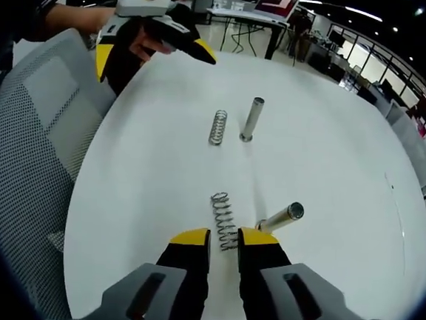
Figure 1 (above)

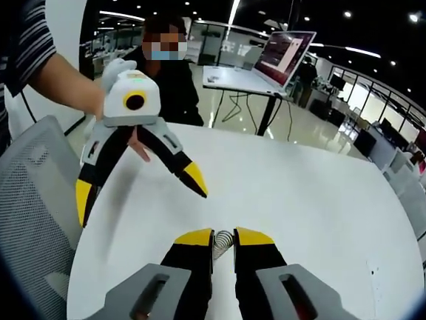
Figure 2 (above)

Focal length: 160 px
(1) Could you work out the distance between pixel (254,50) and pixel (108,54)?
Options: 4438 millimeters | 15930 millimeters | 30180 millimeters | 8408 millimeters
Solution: 4438 millimeters
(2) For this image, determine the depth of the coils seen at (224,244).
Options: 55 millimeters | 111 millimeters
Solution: 111 millimeters
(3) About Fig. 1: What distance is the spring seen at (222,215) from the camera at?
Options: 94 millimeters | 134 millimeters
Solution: 134 millimeters
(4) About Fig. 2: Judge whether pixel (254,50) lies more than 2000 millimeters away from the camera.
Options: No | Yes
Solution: Yes
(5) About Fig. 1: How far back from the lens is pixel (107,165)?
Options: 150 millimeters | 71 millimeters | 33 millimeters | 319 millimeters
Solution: 150 millimeters
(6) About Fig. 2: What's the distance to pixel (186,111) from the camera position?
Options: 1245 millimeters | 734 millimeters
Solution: 734 millimeters
